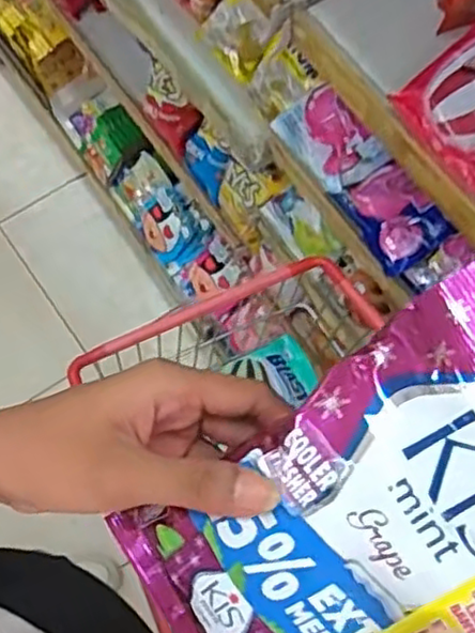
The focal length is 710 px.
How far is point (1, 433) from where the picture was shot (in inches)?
11.44

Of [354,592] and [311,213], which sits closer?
[354,592]

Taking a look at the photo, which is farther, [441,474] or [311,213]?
[311,213]

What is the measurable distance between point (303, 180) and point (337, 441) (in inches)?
27.06

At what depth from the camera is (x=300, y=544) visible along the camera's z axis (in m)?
0.265

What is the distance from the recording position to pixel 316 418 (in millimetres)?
271

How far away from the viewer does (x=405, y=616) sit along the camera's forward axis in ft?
0.814

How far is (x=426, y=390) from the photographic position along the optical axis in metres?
0.270

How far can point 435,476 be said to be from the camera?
0.260 meters

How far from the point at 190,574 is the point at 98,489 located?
0.187 feet

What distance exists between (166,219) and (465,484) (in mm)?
1211

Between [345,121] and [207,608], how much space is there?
0.690 m

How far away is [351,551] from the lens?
0.846 feet

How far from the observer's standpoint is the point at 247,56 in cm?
96.9

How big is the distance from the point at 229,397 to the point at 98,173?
1.265 metres

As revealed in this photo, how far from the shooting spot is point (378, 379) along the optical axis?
0.268m

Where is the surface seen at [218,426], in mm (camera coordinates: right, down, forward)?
(-9, 51, 319)

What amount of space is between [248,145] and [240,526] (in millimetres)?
737

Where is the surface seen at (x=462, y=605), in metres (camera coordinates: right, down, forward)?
(0.080, 0.103, 0.245)

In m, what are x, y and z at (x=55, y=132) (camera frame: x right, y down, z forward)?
(-0.407, -0.395, 1.632)
